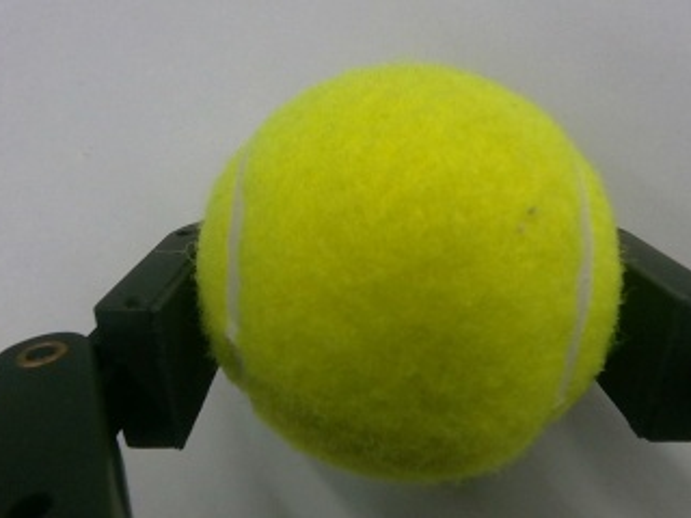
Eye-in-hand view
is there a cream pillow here No.
Any tennis ball in view? Yes.
